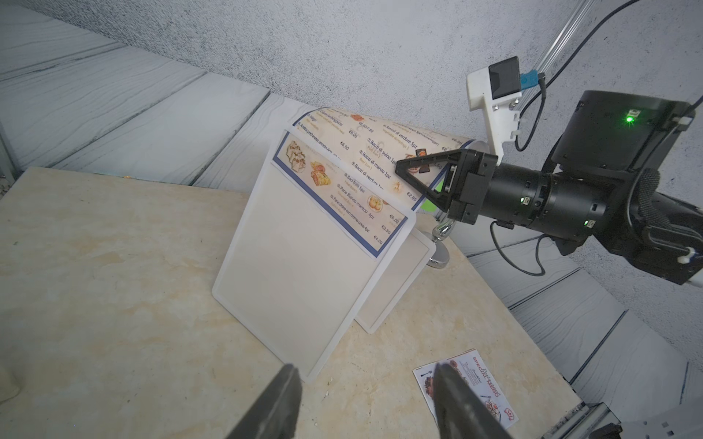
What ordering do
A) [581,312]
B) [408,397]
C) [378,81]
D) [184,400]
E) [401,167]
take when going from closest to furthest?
[401,167]
[184,400]
[408,397]
[378,81]
[581,312]

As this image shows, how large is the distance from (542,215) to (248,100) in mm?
580

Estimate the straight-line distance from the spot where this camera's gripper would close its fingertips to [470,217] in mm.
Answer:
194

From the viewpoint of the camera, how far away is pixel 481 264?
0.912 m

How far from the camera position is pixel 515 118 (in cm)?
24.4

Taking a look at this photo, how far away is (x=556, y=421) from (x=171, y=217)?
2.958 ft

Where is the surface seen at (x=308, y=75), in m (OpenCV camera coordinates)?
(-0.118, -0.339, 0.566)

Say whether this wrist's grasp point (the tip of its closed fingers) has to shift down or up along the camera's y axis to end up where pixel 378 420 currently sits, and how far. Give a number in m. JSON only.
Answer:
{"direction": "down", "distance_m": 0.229}

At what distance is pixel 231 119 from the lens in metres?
0.547

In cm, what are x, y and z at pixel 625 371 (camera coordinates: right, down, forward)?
(66.1, 32.3, 60.6)

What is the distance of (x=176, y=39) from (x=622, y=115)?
2.087 feet

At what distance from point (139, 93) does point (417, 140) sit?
0.522 meters

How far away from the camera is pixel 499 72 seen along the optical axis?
225 millimetres

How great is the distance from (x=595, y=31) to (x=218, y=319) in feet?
3.653

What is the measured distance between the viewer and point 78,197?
429 millimetres

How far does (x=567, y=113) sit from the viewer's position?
718 mm

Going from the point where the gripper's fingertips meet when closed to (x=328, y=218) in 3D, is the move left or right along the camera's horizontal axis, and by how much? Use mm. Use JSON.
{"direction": "left", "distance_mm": 41}

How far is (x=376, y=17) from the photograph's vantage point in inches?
21.39

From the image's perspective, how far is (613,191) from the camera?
0.219m

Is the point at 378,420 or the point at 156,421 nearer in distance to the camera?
the point at 156,421

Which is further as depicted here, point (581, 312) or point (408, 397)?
point (581, 312)

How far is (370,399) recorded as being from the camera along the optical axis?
15.98 inches

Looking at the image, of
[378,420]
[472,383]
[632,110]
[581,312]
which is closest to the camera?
[632,110]

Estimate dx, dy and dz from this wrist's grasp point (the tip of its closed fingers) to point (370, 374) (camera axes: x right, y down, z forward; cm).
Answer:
(1.9, 18.6, 34.1)

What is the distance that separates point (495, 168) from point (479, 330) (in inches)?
20.43

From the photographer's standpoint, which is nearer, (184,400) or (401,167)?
(401,167)

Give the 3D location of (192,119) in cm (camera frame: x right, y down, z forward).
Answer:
(-35.2, -22.2, 51.3)
